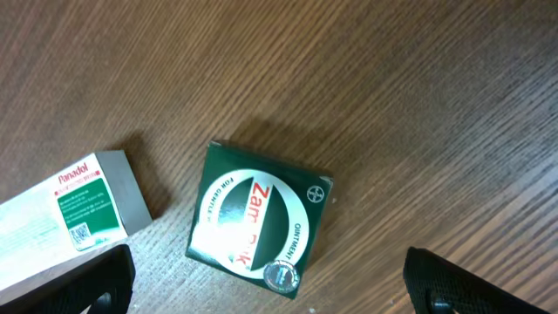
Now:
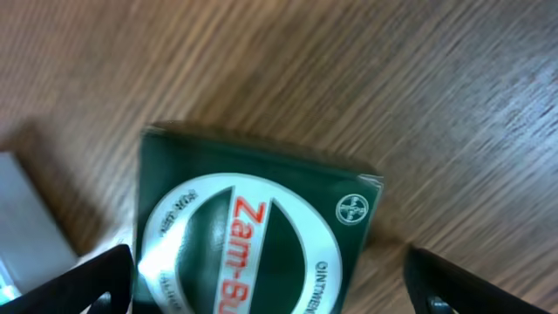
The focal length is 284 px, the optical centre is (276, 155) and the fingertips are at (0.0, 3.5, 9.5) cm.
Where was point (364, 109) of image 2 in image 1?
[334, 141]
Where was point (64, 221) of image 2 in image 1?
[147, 196]
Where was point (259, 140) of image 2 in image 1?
[271, 154]
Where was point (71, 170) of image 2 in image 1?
[157, 163]
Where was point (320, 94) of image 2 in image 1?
[308, 131]
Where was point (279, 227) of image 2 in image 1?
[275, 201]
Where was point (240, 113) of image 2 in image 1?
[262, 138]
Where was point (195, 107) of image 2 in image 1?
[235, 133]
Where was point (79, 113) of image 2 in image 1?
[166, 130]
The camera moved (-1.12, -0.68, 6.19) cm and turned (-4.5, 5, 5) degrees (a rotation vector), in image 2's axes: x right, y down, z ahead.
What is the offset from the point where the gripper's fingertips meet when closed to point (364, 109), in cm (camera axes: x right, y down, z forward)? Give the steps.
Same point in image 1: (334, 141)
Lens distortion: small
Corrected for the turn = (334, 141) rotated by (4.5, -5, -5) degrees = (307, 115)
Shift in x = 307 - 364 = -57 px
Pixels from centre = 307 - 276 = 31 px
Depth = (focal length * move right - pixels from centre * move ahead) / shift = (284 * (-1.12) - 31 * 6.19) / (-57) = (-318.08 - 191.89) / (-57) = -509.97 / (-57) = 8.9 cm
Right of the camera = (x - centre x) * depth / focal length = (364 - 276) * 8.9 / 284 = 2.8 cm
Down from the camera = (y - centre y) * depth / focal length = (109 - 155) * 8.9 / 284 = -1.4 cm
Offset = (right, down, depth) - fingertips = (2.8, -1.4, 8.9) - (0.0, 3.5, 9.5) = (2.8, -4.9, -0.6) cm
Between the fingers? no
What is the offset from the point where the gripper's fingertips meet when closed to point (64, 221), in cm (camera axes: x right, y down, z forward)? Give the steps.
Same point in image 1: (147, 196)
Lens distortion: small
Corrected for the turn = (147, 196) rotated by (4.5, -5, -5) degrees = (121, 187)
Shift in x = 121 - 64 = 57 px
Pixels from centre = 121 - 276 = -155 px
Depth = (focal length * move right - pixels from centre * move ahead) / shift = (284 * (-1.12) - (-155) * 6.19) / 57 = (-318.08 - (-959.45)) / 57 = 641.37 / 57 = 11.3 cm
Right of the camera = (x - centre x) * depth / focal length = (64 - 276) * 11.3 / 284 = -8.4 cm
Down from the camera = (y - centre y) * depth / focal length = (221 - 155) * 11.3 / 284 = 2.6 cm
Offset = (right, down, depth) - fingertips = (-8.4, 2.6, 11.3) - (0.0, 3.5, 9.5) = (-8.4, -0.9, 1.8) cm
Between the fingers? no
